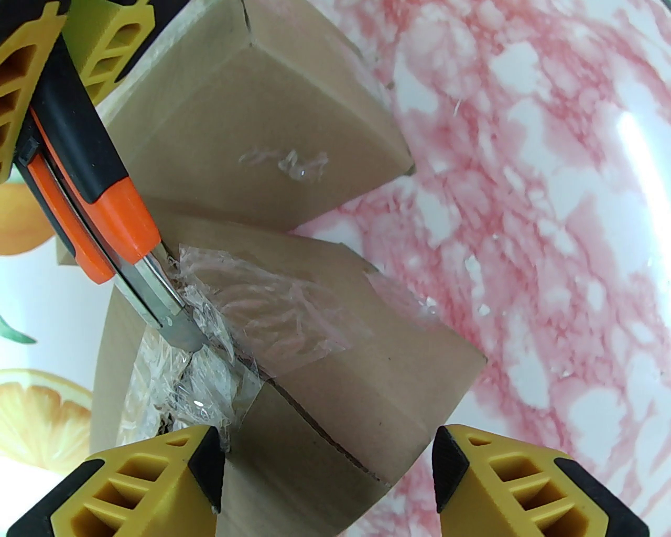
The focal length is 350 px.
1. How far from the knife at (x=99, y=210) is the spot at pixel (x=230, y=462)?
The Euclidean distance from the spot at pixel (x=230, y=462) to the knife at (x=99, y=210) measures 0.080 metres.
2. How far from the spot at pixel (x=342, y=61) is the spot at pixel (x=413, y=100)?
The Euclidean distance from the spot at pixel (x=413, y=100) to the spot at pixel (x=342, y=61) measures 0.077 metres.
3. How far from the spot at pixel (x=444, y=113) is the spot at pixel (x=397, y=218)?
The Euclidean distance from the spot at pixel (x=397, y=218) to the spot at pixel (x=444, y=113) measures 0.085 metres.
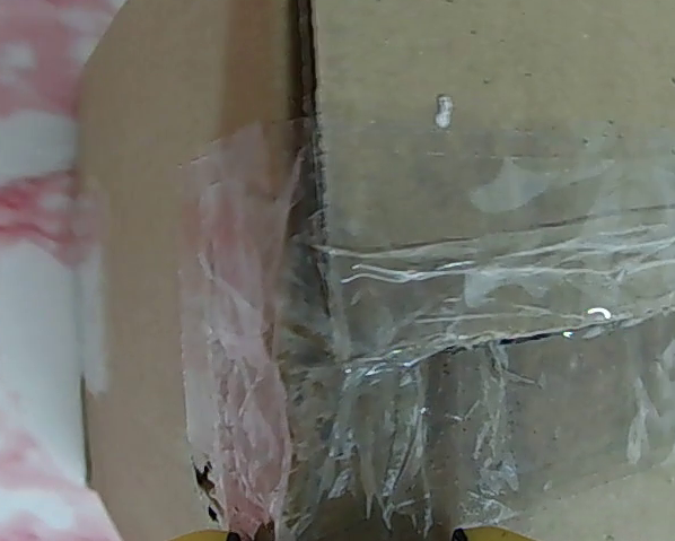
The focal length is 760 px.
4. How far from the spot at pixel (x=278, y=68) is the express box at (x=599, y=55)?
The Euclidean distance from the express box at (x=599, y=55) to the spot at pixel (x=278, y=68) measures 0.050 metres.
5. How far from the spot at pixel (x=573, y=359) is the spot at pixel (x=466, y=11)?
The Euclidean distance from the spot at pixel (x=466, y=11) to the spot at pixel (x=573, y=359) measures 0.049 metres.
6. How far from the spot at pixel (x=339, y=267) is the spot at pixel (x=160, y=227)?
The Euclidean distance from the spot at pixel (x=160, y=227) to the spot at pixel (x=339, y=267) measures 0.056 metres.
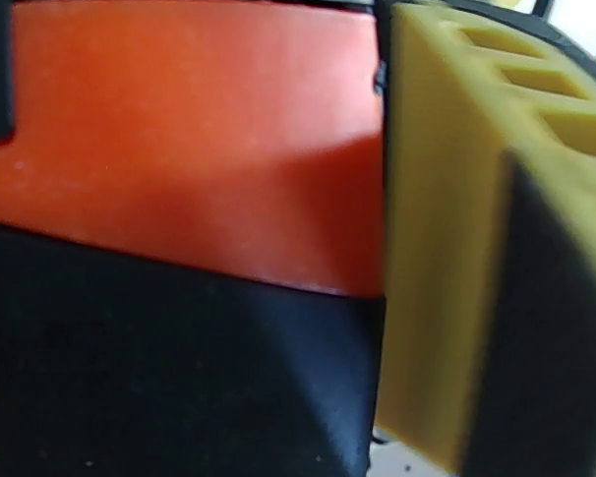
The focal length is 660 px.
7. How far from the orange-and-black cutter at (x=138, y=384) is the spot at pixel (x=378, y=187)?
The Euclidean distance from the spot at pixel (x=378, y=187) to the orange-and-black cutter at (x=138, y=384) measures 0.024 metres.
8. How far from the spot at pixel (x=25, y=279) is the spot at pixel (x=158, y=343)?
The Euclidean distance from the spot at pixel (x=158, y=343) to the spot at pixel (x=25, y=279) measures 0.011 metres.
9. How far from the spot at pixel (x=484, y=232) is the spot at pixel (x=440, y=287)?
The Euclidean distance from the spot at pixel (x=440, y=287) to the spot at pixel (x=484, y=232) measures 0.008 metres.
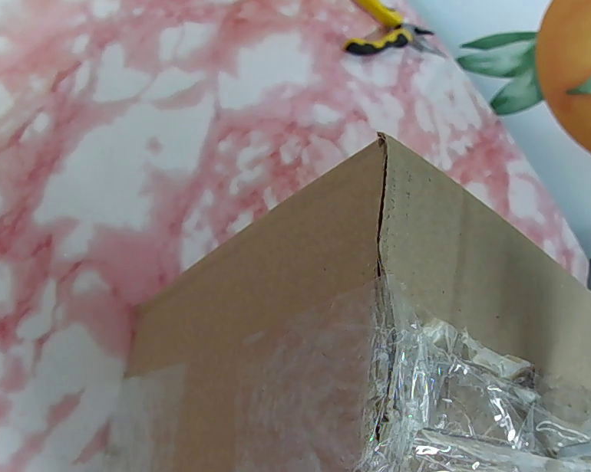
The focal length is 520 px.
10. How far from the spot at pixel (x=447, y=246) is the spot at pixel (x=506, y=58)?
The Euclidean distance from the spot at pixel (x=506, y=58) to the spot at pixel (x=447, y=246) measures 0.532 metres.
11. How far from the spot at pixel (x=416, y=70) is the spot at pixel (x=4, y=40)?
The Euclidean distance from the spot at pixel (x=4, y=40) to the spot at pixel (x=416, y=70) measures 0.370 metres.
12. How far from the spot at pixel (x=51, y=258) is the spot at pixel (x=427, y=106)?
The Euclidean distance from the spot at pixel (x=427, y=106) to the spot at pixel (x=51, y=258) measures 0.362 metres.
